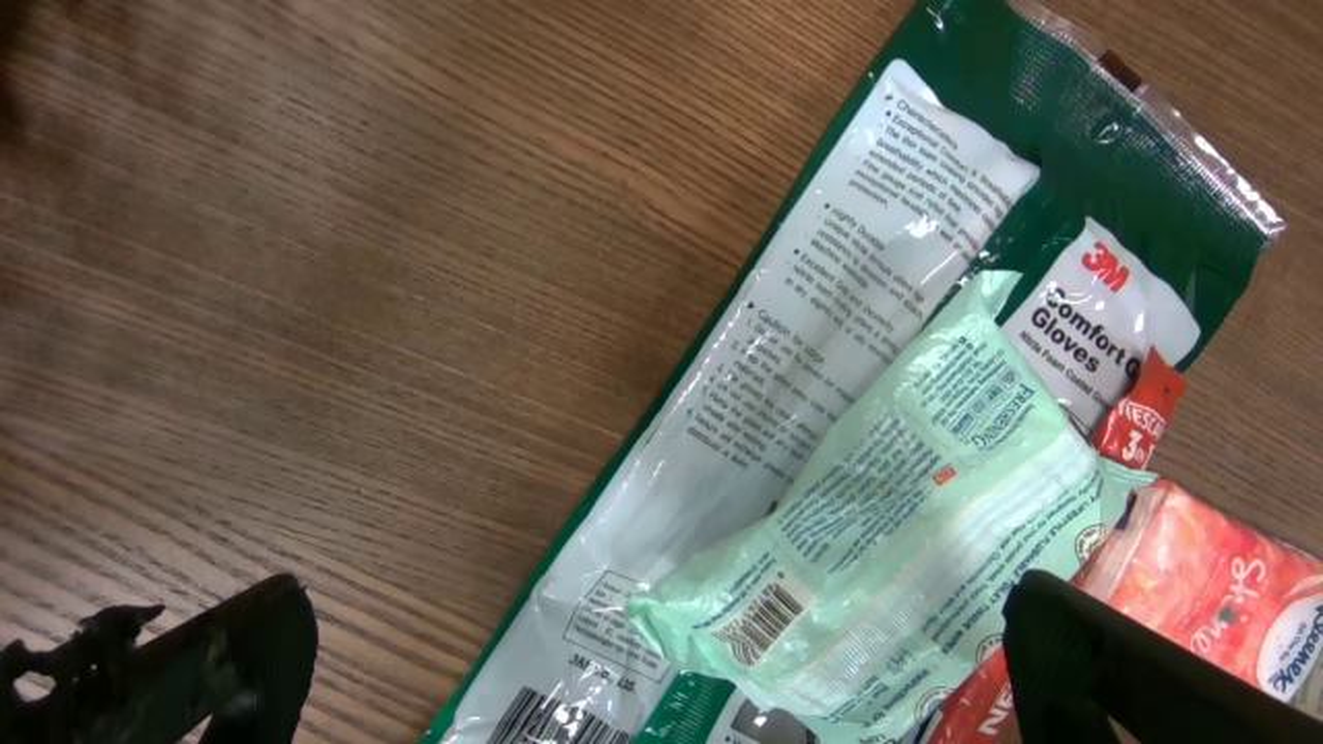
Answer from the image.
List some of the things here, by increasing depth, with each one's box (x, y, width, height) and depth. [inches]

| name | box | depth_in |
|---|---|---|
| green wet wipes pack | [626, 271, 525, 471] | 6.4 |
| green glove package | [424, 0, 858, 744] | 6.5 |
| red stick packet | [928, 349, 259, 395] | 7.8 |

